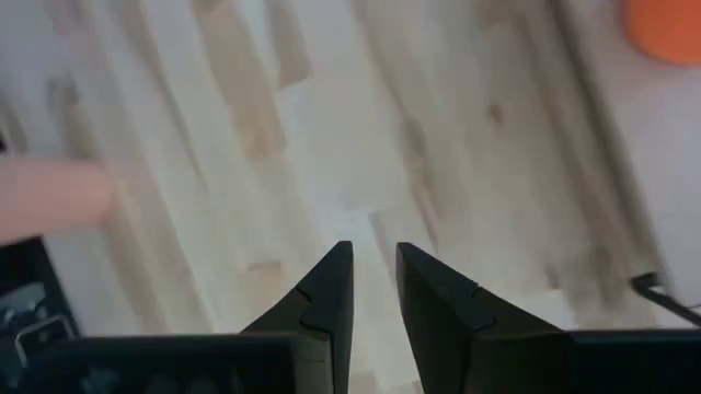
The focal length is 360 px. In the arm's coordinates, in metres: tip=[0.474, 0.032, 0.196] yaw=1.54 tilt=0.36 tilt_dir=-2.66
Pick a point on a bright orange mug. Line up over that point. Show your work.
Bright orange mug: at (663, 21)
Going straight down, the gripper lands at: (403, 205)
Gap right in the image ≈ 0.150 m
Gap up in the image ≈ 0.115 m
Image right, in the arm's axes = (cos(yaw), sin(yaw)) = (cos(1.54), sin(1.54)) = (0.031, 1.000)
Image up, in the arm's axes = (-sin(yaw), cos(yaw)) = (-1.000, 0.031)
Move = gap right * image right + gap up * image up = 0.150 * (0.031, 1.000) + 0.115 * (-1.000, 0.031) = (-0.110, 0.154) m
Goal = tip + move = (0.474, 0.032) + (-0.110, 0.154) = (0.364, 0.186) m
Distance to move = sqrt((-0.110)^2 + 0.154^2) = 0.189 m
Lined up to begin with (within 0.02 m)? 0.189 >= 0.02, so no
